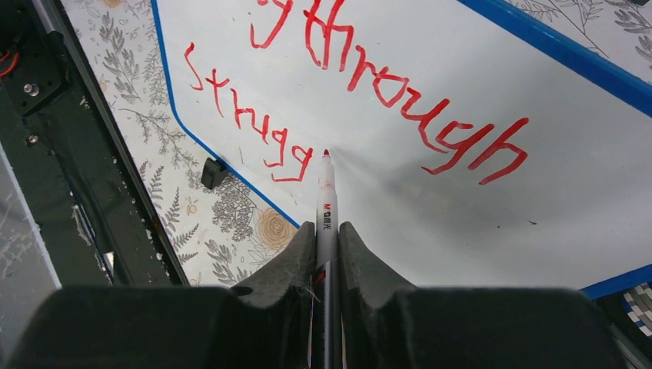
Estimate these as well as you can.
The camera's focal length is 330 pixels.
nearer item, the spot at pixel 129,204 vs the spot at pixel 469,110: spot at pixel 469,110
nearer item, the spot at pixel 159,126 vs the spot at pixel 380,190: spot at pixel 380,190
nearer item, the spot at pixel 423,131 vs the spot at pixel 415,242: spot at pixel 423,131
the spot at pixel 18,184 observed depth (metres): 0.371
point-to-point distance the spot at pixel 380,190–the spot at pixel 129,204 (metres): 0.283
